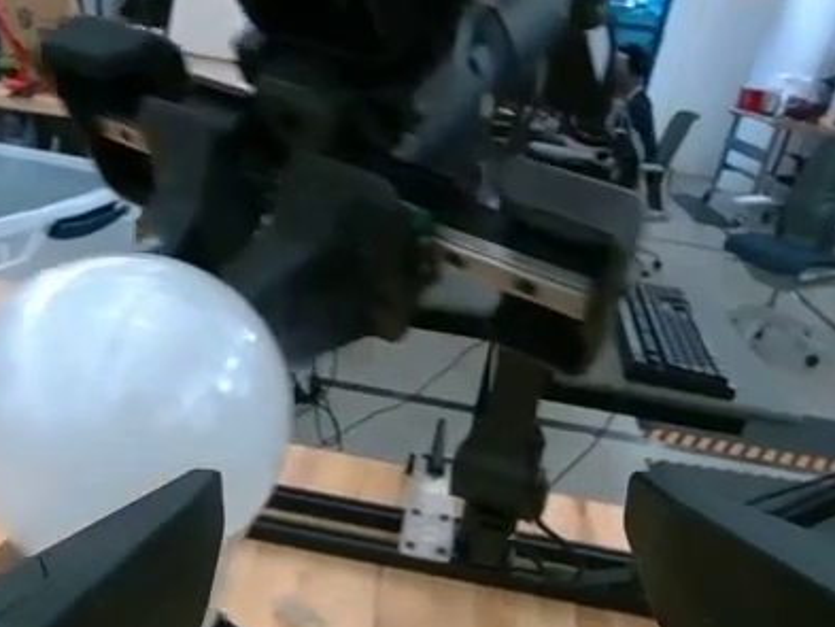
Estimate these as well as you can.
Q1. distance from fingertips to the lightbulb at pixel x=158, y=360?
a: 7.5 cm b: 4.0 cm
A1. a: 7.5 cm

